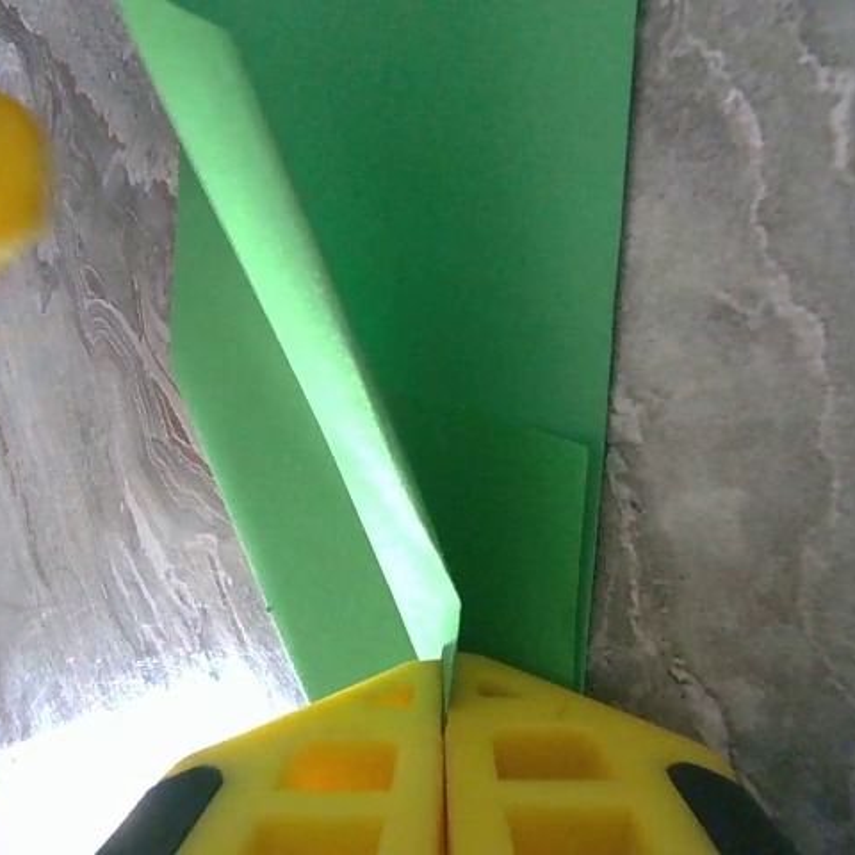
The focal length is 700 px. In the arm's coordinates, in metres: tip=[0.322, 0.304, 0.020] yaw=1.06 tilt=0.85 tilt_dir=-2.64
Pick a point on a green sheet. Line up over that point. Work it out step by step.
Green sheet: pixel (407, 161)
Where the gripper would land: (467, 682)
Offset right in the image ≈ -0.007 m
Offset up in the image ≈ 0.073 m
Image right, in the arm's axes = (cos(yaw), sin(yaw)) = (cos(1.06), sin(1.06)) = (0.489, 0.872)
Image up, in the arm's axes = (-sin(yaw), cos(yaw)) = (-0.872, 0.489)
Move = offset right × image right + offset up × image up = -0.007 × (0.489, 0.872) + 0.073 × (-0.872, 0.489) = (-0.067, 0.030) m
Target = tip + move = (0.322, 0.304) + (-0.067, 0.030) = (0.255, 0.334) m
Length of the move = √((-0.067)² + 0.030²) = 0.073 m
Lined up to begin with (within 0.02 m)? 0.073 ≥ 0.02, so no
